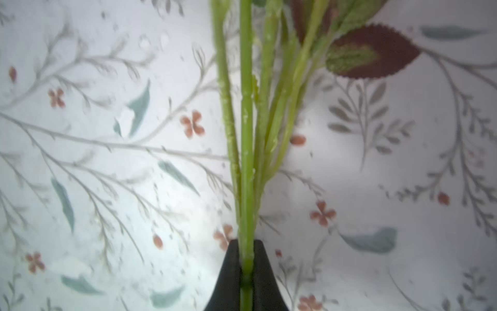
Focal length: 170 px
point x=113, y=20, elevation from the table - 0.0 cm.
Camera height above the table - 9.5 cm.
